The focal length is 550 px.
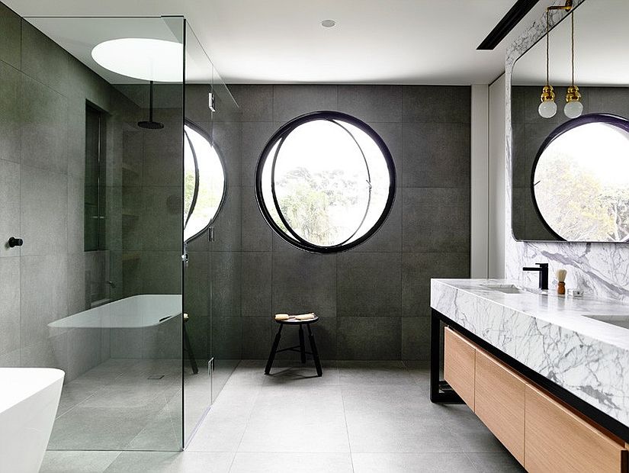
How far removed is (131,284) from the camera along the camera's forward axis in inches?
110

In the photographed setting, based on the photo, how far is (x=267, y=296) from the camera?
196 inches

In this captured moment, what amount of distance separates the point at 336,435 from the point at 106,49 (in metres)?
2.42

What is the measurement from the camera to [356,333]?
197 inches

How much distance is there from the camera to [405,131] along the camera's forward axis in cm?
496

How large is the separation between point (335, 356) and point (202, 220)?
221 centimetres

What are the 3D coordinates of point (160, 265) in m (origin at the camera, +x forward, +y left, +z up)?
(2.82, 0.79, -0.15)

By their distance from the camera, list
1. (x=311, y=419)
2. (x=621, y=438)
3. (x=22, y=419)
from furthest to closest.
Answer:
(x=311, y=419) → (x=22, y=419) → (x=621, y=438)

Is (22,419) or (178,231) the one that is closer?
(22,419)

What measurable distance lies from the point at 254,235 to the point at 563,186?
9.02 feet

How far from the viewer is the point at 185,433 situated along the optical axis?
9.89 ft

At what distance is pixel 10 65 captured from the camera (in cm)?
285

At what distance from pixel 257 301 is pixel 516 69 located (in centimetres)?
285

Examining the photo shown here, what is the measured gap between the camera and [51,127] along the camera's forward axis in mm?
2783

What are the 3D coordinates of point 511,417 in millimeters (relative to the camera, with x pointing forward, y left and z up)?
(2426, -868, -799)

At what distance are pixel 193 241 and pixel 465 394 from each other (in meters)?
1.78

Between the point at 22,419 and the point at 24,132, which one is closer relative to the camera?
the point at 22,419

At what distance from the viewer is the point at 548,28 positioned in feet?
10.4

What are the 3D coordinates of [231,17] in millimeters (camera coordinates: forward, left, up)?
(3438, 520, 1366)

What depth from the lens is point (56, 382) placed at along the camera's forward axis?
2.49 metres

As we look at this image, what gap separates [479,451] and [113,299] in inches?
81.6

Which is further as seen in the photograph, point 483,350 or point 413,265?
point 413,265

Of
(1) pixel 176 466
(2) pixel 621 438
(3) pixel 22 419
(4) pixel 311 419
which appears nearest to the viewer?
(2) pixel 621 438
